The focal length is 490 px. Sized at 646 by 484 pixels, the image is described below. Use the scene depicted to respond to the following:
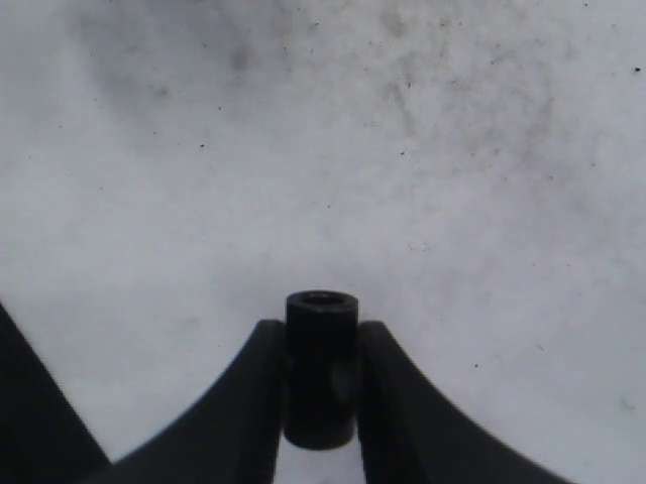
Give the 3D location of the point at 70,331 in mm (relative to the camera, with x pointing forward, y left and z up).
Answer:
(248, 126, -55)

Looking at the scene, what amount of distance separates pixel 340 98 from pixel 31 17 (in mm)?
162

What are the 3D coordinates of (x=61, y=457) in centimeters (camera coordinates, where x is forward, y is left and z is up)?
(24.0, 12.6, -11.4)

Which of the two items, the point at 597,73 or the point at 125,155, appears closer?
the point at 125,155

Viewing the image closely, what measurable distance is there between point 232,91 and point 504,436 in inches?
9.55

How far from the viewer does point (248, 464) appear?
6.6cm

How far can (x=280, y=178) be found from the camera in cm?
26.7

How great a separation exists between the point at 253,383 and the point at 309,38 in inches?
8.91

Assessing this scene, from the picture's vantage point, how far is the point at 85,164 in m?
0.252

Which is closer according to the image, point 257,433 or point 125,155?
point 257,433

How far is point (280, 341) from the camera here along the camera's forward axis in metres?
0.105

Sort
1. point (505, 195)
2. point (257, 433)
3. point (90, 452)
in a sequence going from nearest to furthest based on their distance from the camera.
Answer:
point (257, 433)
point (90, 452)
point (505, 195)

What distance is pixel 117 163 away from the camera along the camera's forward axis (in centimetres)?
25.5

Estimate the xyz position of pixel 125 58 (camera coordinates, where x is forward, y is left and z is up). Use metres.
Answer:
(0.257, 0.102, 0.083)

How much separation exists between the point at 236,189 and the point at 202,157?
2.4 centimetres

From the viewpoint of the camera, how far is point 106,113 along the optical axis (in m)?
0.255

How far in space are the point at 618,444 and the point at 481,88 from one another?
0.729 ft

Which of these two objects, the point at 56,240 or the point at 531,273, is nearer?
the point at 56,240

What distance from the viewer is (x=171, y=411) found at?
0.253 metres

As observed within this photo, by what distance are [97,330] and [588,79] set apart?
30.9 centimetres

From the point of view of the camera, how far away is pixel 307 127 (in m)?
0.271

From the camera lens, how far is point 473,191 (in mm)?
284

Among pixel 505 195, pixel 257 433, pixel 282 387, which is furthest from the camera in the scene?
pixel 505 195
